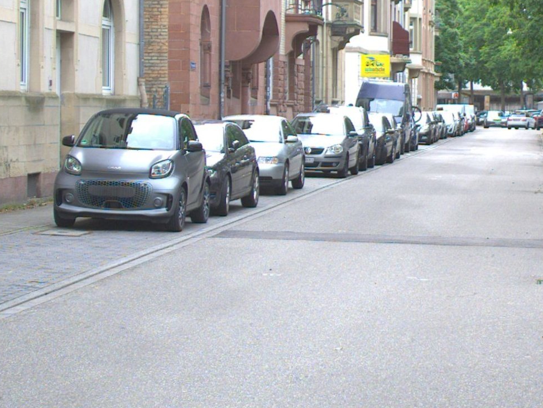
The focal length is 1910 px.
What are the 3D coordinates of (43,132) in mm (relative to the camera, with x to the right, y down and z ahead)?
(-3443, -1080, 28958)

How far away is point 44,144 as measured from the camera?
95.1ft

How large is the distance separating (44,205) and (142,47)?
8.00 meters

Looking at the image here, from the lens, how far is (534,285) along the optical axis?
19.1m

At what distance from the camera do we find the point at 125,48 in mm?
36090

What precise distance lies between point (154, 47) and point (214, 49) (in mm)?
6696

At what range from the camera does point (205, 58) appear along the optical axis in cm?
4316

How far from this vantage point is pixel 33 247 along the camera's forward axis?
2150 cm

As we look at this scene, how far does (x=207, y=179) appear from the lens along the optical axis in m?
25.1

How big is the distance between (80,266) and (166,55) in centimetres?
2411

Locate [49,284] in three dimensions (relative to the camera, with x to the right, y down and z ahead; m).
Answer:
(-2.02, 0.73, 17.48)

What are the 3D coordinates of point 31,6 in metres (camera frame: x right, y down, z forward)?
(-3.56, -2.90, 28.45)

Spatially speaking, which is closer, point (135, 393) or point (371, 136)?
point (135, 393)

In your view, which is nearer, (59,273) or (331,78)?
(59,273)

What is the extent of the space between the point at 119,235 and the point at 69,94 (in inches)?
290

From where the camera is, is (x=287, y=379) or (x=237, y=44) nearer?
(x=287, y=379)

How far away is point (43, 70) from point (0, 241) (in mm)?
8390

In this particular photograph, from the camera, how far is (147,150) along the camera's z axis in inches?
970

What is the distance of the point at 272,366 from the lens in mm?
12391

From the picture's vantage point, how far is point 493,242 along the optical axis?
24.6 meters

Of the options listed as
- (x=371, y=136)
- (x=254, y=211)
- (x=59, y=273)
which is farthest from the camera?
(x=371, y=136)

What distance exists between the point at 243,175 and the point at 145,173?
13.8 ft

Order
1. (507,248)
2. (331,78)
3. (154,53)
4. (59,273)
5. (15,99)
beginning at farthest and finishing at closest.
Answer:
(331,78), (154,53), (15,99), (507,248), (59,273)
